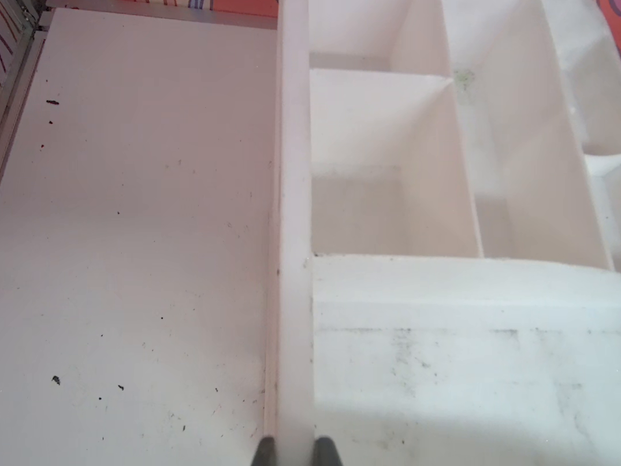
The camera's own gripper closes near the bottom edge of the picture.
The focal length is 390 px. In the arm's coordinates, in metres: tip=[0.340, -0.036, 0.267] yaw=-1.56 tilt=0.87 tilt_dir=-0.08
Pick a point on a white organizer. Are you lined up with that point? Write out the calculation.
White organizer: at (293, 202)
Spot straight below the gripper: (293, 461)
Offset right in the image ≈ -0.001 m
Offset up in the image ≈ 0.061 m
Image right, in the arm's axes = (cos(yaw), sin(yaw)) = (cos(-1.56), sin(-1.56)) = (0.011, -1.000)
Image up, in the arm's axes = (-sin(yaw), cos(yaw)) = (1.000, 0.011)
Move = offset right × image right + offset up × image up = -0.001 × (0.011, -1.000) + 0.061 × (1.000, 0.011) = (0.061, 0.002) m
Goal = tip + move = (0.340, -0.036) + (0.061, 0.002) = (0.401, -0.034) m
Length of the move = √(0.061² + 0.002²) = 0.061 m
Lined up (within 0.02 m)? 0.061 ≥ 0.02, so no
